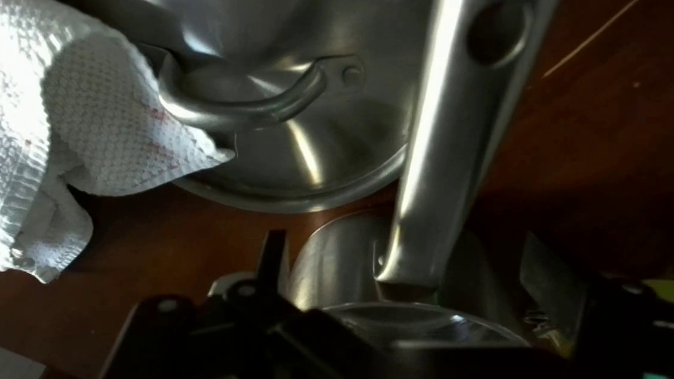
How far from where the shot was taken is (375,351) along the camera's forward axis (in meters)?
0.085

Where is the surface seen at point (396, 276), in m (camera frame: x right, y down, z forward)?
(0.025, 0.036, 0.184)

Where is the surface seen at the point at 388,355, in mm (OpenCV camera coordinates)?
(9, 31, 82)

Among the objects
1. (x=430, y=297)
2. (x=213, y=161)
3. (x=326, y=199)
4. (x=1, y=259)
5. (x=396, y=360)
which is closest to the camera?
(x=396, y=360)

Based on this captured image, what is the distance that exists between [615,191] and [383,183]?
120mm

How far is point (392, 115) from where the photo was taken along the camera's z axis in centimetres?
21.6

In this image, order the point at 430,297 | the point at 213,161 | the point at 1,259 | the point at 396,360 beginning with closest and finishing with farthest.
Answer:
the point at 396,360, the point at 430,297, the point at 213,161, the point at 1,259

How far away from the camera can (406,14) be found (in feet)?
0.604

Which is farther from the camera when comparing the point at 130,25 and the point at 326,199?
the point at 326,199

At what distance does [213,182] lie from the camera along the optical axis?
26.0cm

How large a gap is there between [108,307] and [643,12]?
40.2 cm

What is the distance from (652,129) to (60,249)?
0.355 metres

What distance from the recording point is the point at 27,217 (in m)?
0.251

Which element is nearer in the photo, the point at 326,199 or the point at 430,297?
the point at 430,297

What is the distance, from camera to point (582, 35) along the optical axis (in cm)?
18.3

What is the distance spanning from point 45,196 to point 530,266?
0.254 meters

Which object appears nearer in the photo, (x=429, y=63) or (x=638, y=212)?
(x=429, y=63)

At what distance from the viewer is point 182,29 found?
7.67 inches

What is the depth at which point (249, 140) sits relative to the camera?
234 millimetres

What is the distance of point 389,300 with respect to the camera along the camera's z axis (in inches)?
7.46

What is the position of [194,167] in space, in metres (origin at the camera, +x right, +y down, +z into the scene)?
(-0.077, -0.012, 0.235)

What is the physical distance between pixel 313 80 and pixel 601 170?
15.3cm

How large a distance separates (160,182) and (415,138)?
0.175m
